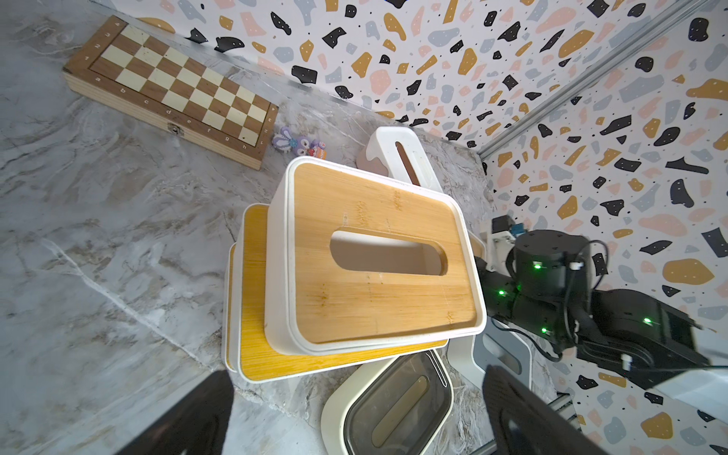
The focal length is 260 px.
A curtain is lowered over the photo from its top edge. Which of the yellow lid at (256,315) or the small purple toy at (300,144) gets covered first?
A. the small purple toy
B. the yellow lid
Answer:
A
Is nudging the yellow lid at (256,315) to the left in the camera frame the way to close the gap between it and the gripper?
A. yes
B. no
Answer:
B
